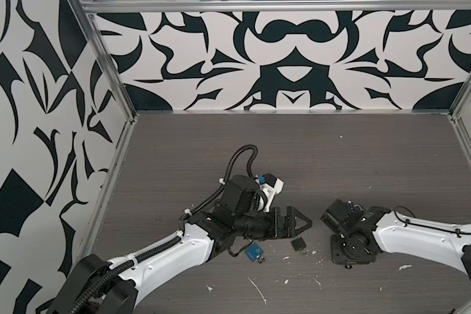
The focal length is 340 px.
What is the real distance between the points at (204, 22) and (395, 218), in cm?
77.1
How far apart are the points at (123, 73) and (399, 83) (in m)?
0.950
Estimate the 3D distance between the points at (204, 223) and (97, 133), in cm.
64.6
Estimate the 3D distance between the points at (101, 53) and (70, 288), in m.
0.825
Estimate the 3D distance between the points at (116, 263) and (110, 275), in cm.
1.6
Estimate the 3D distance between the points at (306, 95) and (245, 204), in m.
0.648
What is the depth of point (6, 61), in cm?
71.8
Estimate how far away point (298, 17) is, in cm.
100.9
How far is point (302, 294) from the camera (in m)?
0.850
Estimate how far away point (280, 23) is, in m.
1.022
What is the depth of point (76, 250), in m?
0.956
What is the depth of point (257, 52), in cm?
109.8
